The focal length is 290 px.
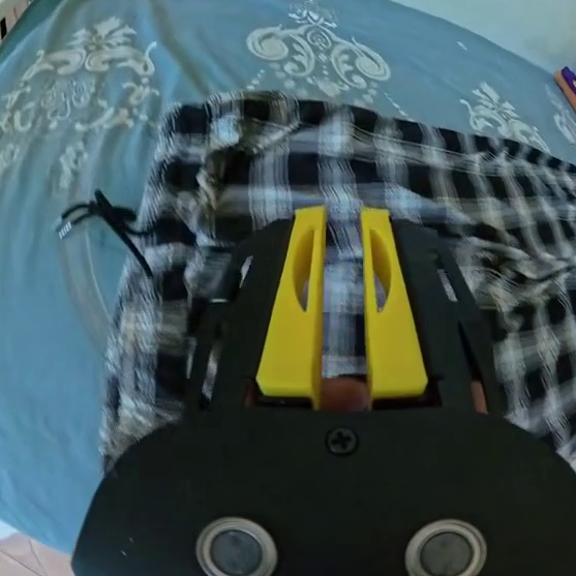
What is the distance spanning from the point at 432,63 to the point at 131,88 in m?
0.612

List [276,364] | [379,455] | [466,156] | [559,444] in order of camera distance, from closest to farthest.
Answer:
1. [379,455]
2. [276,364]
3. [559,444]
4. [466,156]

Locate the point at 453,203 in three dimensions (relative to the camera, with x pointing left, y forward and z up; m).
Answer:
(-0.244, 0.370, 0.119)

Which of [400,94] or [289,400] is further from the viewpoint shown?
[400,94]

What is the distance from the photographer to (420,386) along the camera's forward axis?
65mm

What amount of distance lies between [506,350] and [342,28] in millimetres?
673

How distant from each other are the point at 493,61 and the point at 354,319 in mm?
877

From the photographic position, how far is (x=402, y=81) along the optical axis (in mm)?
425

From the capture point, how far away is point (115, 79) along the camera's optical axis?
0.340 m

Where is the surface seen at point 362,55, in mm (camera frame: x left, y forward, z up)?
(-130, 426, 443)

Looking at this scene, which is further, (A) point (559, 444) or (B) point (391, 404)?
(A) point (559, 444)

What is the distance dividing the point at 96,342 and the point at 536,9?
1.355 meters

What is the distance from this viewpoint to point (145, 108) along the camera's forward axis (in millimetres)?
337

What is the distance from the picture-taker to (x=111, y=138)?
32.0 centimetres

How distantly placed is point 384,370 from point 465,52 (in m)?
0.889

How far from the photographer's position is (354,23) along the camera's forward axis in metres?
0.452

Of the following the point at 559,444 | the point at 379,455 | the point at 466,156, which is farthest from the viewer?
the point at 466,156

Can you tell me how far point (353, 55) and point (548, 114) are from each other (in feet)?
2.148

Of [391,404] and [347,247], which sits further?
[347,247]

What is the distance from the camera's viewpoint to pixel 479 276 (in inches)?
12.72

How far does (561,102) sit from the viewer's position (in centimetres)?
55.7

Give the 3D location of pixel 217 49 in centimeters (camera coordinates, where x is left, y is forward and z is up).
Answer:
(14.0, 37.9, 38.8)

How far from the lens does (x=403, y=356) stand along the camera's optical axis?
0.070m
